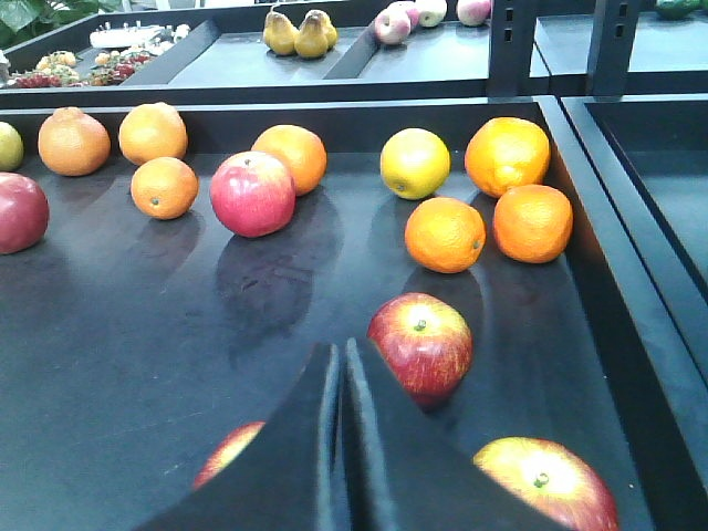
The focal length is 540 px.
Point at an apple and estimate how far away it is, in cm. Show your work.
Position in the image: (420, 346)
Edge pixels: (396, 297), (455, 387)
Apparent size = sqrt((455 - 396)^2 + (387 - 297)^2) = 108 px
True size ≈ 7.2 cm
Distance = focal length * true size / apparent size = 540 * 7.2 / 108 = 36.0 cm
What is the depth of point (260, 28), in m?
1.54
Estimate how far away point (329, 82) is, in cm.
87.9
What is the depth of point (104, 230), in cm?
67.2
